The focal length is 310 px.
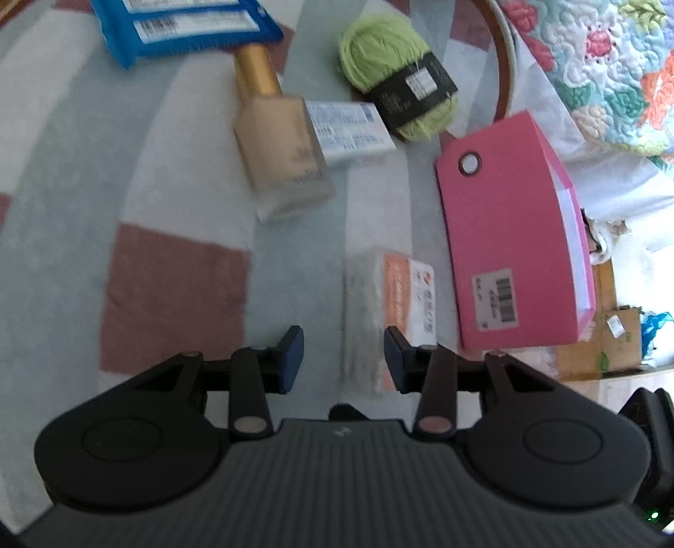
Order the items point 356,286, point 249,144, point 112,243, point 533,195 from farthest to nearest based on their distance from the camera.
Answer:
point 533,195, point 356,286, point 249,144, point 112,243

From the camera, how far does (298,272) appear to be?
17.8 cm

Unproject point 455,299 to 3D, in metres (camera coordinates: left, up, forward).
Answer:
(-0.107, -0.036, 0.275)

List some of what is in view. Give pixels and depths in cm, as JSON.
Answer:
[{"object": "blurred labelled box", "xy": [388, 304], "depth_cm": 17.6}, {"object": "pink file box", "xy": [505, 235], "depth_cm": 23.8}]

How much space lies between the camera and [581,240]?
1.275 ft

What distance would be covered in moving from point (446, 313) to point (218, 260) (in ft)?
0.645

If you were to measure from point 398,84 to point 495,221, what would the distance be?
140 mm

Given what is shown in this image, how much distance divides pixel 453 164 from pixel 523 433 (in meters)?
0.272

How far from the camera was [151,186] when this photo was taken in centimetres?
13.3

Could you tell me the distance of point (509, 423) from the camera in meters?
0.056

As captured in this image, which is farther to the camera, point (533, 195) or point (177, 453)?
point (533, 195)

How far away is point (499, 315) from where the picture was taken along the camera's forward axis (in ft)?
0.784

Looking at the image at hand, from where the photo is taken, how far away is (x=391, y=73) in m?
0.212

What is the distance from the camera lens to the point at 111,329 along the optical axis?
0.109 meters

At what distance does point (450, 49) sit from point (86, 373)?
18.30 inches

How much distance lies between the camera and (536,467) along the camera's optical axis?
0.138ft

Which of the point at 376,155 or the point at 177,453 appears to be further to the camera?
the point at 376,155

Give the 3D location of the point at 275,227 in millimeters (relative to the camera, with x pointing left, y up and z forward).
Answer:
(36, 19, 175)
